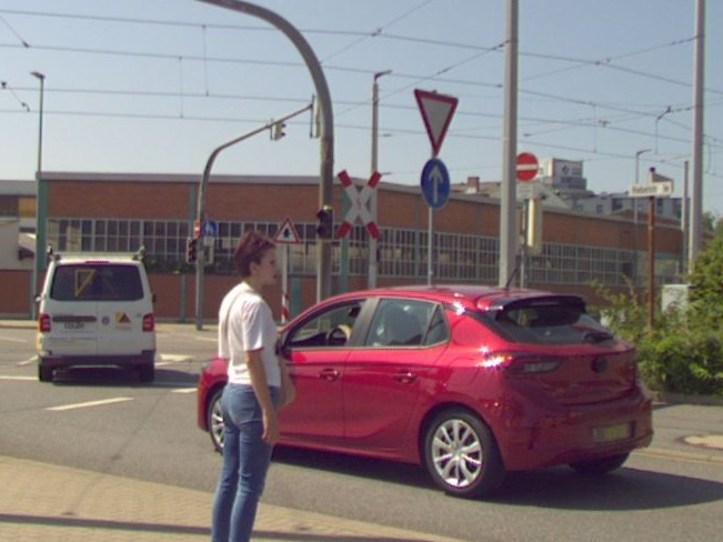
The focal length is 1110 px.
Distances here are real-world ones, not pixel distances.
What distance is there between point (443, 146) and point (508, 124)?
20.2ft

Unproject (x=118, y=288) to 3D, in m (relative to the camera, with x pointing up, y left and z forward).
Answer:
(-0.26, 3.67, 16.41)

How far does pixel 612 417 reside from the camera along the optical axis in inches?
293

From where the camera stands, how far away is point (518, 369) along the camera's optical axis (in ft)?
24.4

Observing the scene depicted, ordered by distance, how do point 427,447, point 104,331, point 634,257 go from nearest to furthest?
1. point 427,447
2. point 104,331
3. point 634,257

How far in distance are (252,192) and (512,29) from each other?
2519cm

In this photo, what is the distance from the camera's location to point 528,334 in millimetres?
7559

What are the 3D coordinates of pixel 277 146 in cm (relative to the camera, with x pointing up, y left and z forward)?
(375, 265, 3412)

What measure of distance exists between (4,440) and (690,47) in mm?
19729

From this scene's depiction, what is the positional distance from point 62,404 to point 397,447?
881 cm

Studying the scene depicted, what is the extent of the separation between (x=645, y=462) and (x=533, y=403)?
87cm

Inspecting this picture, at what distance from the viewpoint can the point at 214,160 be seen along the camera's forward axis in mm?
37556

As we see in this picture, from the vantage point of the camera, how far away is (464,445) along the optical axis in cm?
764

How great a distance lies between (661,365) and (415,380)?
1631mm

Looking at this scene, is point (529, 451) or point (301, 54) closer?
point (529, 451)

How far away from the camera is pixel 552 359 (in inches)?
291

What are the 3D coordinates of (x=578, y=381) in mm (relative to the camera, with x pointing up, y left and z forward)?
(-692, -1369, 7415)

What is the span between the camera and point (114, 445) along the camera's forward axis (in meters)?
11.1

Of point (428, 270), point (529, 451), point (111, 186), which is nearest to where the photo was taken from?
point (529, 451)

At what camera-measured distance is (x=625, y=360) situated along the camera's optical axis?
25.1ft

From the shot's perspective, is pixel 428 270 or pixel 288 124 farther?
pixel 428 270

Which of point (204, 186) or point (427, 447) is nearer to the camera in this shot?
point (427, 447)

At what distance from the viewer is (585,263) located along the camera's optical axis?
200 ft
